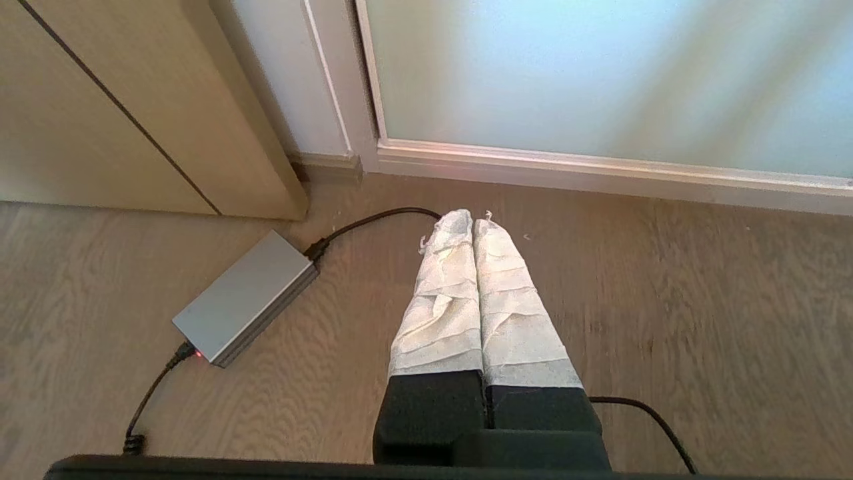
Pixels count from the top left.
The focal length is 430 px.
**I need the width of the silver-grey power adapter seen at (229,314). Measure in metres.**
That'd be about 0.114 m.

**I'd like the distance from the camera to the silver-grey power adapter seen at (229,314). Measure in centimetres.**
I'd say 69.1 cm.

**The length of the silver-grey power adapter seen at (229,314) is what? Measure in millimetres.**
Somewhere around 217 mm.

